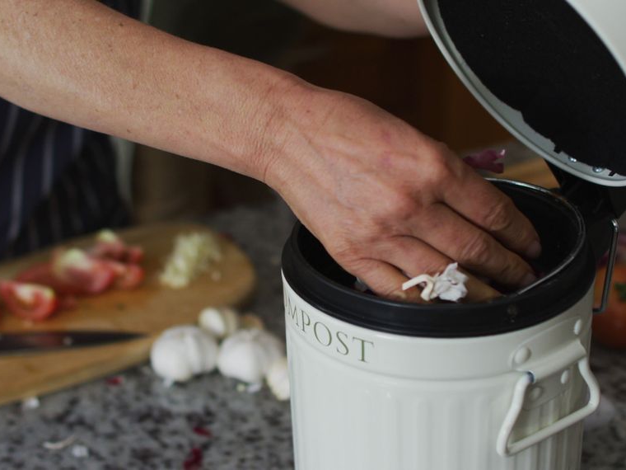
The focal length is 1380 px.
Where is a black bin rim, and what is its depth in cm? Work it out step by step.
Pixel: (447, 315)
Edge pixels: (300, 297), (594, 278)
Size in the image = √((594 − 300)² + (297 − 278)²) = 295 px
Real size ≈ 17.3 cm
Depth = focal length × real size ÷ size in the image = 1380 × 17.3 ÷ 295 = 80.9 cm
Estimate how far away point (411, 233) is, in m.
0.837
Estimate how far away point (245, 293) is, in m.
1.222
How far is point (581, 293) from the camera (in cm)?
82.8
